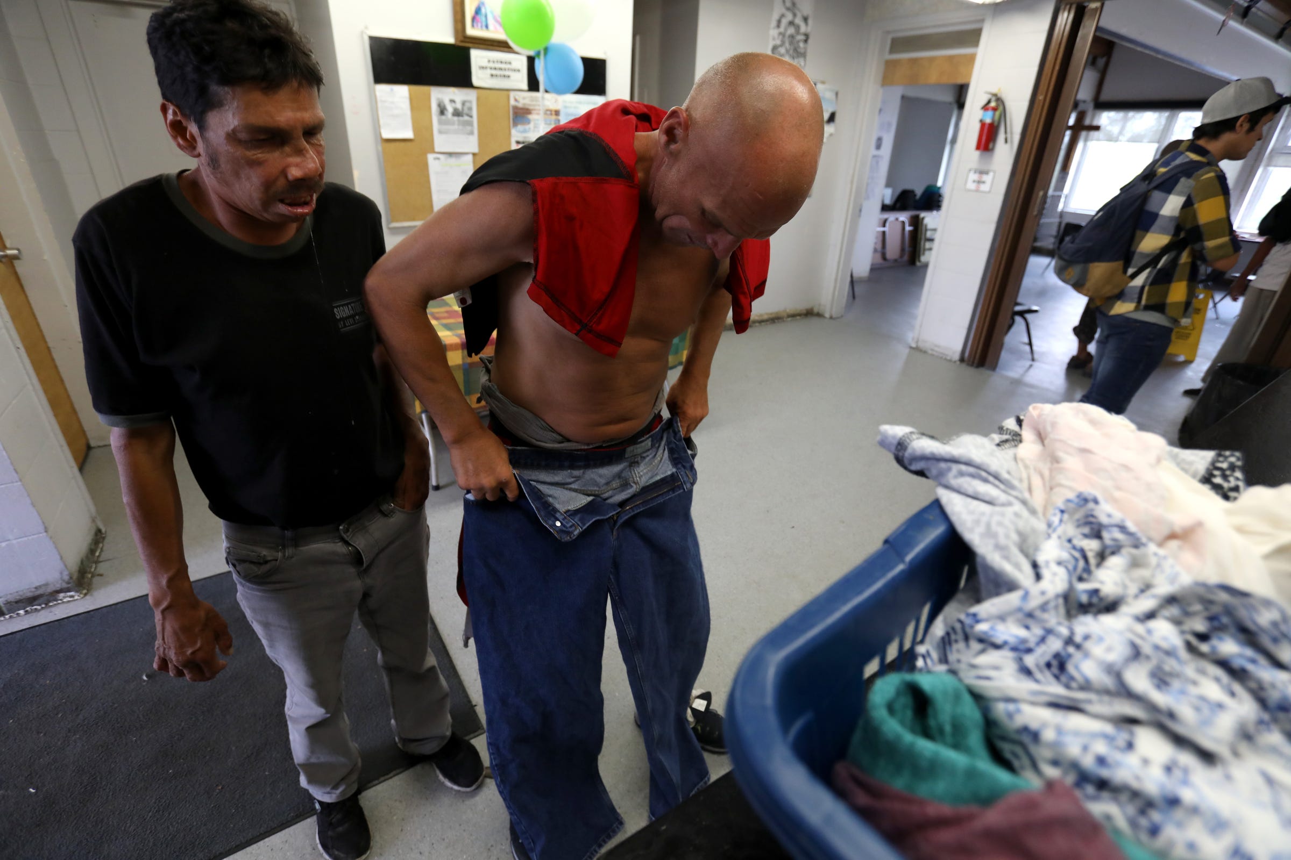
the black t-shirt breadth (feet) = 2.1
